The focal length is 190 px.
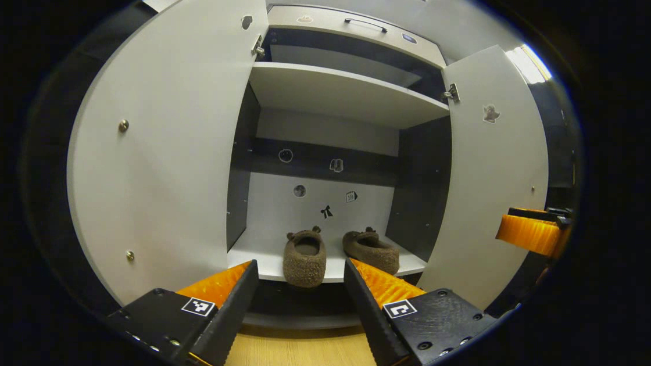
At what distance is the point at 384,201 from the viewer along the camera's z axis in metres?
0.620

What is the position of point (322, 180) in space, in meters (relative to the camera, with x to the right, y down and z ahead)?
(-0.008, -0.007, 0.565)

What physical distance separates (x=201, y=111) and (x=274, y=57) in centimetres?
43.7

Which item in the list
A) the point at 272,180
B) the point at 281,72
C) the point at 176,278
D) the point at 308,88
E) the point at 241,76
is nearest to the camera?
the point at 176,278

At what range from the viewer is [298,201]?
55.3 cm

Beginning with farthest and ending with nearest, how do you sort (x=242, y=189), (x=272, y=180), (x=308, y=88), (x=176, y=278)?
(x=272, y=180), (x=242, y=189), (x=308, y=88), (x=176, y=278)

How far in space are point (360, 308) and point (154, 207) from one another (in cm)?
17.3

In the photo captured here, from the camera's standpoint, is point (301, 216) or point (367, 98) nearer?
point (367, 98)

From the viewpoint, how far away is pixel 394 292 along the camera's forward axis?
9.1 cm

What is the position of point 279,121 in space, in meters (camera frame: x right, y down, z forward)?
(-0.136, -0.214, 0.524)

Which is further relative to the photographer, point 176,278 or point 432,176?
point 432,176

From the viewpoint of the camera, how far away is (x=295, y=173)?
1.788ft

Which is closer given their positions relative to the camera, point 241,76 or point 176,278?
point 176,278

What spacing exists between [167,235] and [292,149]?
45.7 centimetres

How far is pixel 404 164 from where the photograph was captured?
22.99 inches

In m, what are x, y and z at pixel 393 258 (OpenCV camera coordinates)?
(0.124, 0.152, 0.293)

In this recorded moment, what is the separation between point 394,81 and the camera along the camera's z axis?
20.64 inches

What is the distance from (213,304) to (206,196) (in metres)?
0.174

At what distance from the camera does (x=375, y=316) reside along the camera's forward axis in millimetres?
70

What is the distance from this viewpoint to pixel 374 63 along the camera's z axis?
1.425 ft

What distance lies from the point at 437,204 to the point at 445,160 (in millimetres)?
127

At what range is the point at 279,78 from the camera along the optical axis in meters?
0.323

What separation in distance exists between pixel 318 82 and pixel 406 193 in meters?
0.442
